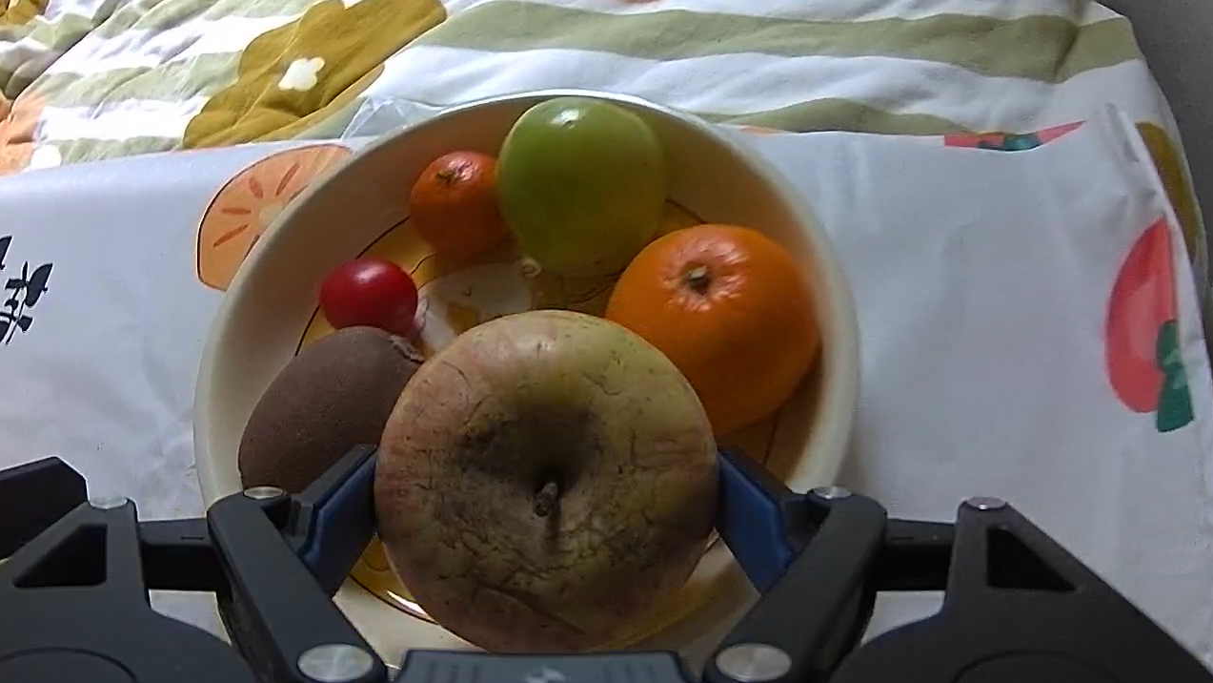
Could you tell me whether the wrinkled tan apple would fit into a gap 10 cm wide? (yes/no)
Yes.
